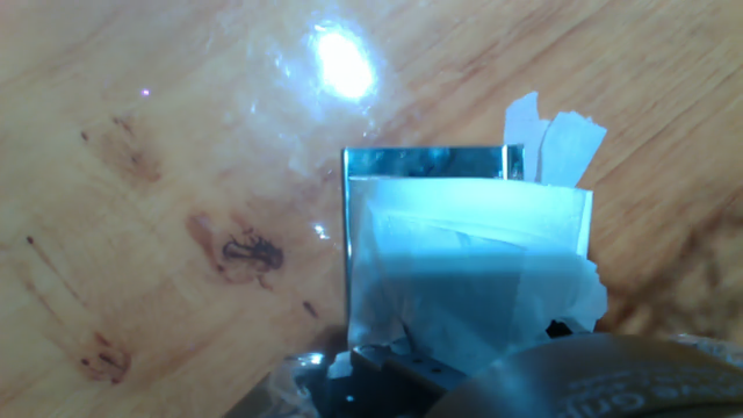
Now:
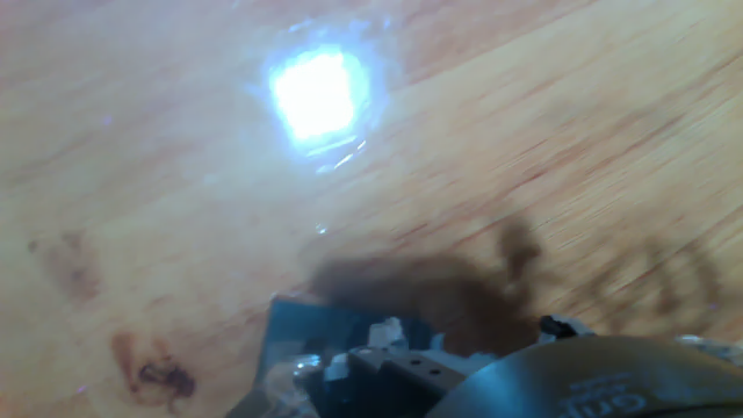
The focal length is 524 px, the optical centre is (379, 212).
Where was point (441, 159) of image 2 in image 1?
out of view
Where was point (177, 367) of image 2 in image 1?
[260, 239]
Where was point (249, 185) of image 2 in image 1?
[297, 29]
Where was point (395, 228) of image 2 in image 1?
[460, 50]
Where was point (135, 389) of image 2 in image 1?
[221, 268]
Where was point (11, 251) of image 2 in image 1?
[63, 144]
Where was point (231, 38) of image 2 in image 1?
out of view
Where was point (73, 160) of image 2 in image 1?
[110, 35]
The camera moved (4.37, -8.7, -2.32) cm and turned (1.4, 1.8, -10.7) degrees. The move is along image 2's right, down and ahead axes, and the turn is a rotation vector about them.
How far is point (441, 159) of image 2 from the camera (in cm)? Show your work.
In image 1: out of view, so can't triangulate
Estimated depth ≈ 33.1 cm
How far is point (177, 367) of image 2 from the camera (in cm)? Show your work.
In image 1: (260, 239)
Lens distortion: small
With the camera's turn undone = (260, 239) rotated by (-1.4, -1.8, 10.7) degrees = (238, 228)
Disparity in y = 228 - 367 = -139 px
Pixels from centre = 228 - 212 = 16 px
Depth = (focal length · move down - pixels from centre · move ahead) / disparity = (524 · (-8.7) - 16 · (-2.32)) / (-139) = (-4558.8 - (-37.12)) / (-139) = -4521.68 / (-139) = 32.5 cm
